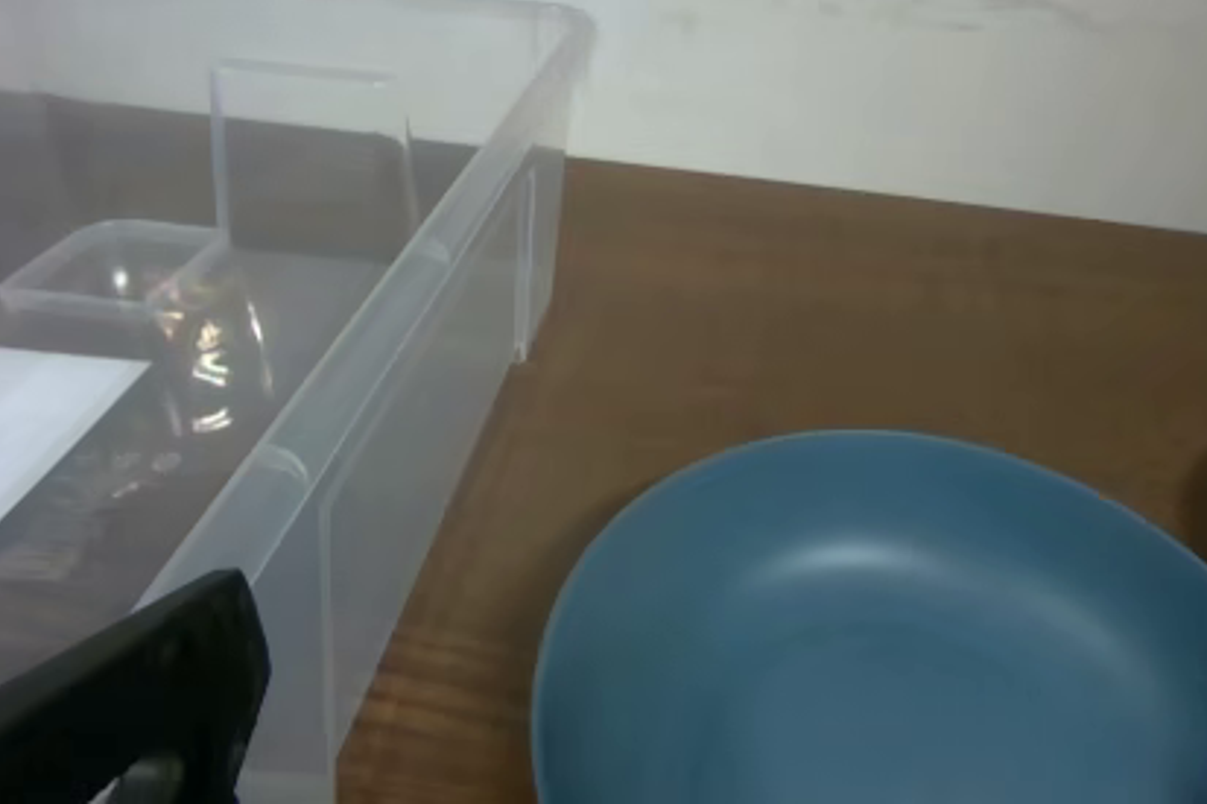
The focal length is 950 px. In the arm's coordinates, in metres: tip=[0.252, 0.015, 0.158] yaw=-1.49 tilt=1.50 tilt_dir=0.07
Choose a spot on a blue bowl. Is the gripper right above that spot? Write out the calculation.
Blue bowl: at (872, 624)
Spot straight below the gripper: below the picture
Gap right in the picture ≈ 0.064 m
Gap up in the picture ≈ 0.151 m
Picture right, in the arm's axes = (cos(yaw), sin(yaw)) = (cos(-1.49), sin(-1.49)) = (0.081, -0.997)
Picture up, in the arm's axes = (-sin(yaw), cos(yaw)) = (0.997, 0.081)
Move = gap right * picture right + gap up * picture up = 0.064 * (0.081, -0.997) + 0.151 * (0.997, 0.081) = (0.156, -0.052) m
New position = tip + move = (0.252, 0.015) + (0.156, -0.052) = (0.408, -0.037) m
Length of the move = sqrt(0.156^2 + (-0.052)^2) = 0.164 m
Lined up (within 0.02 m)? 0.164 >= 0.02, so no
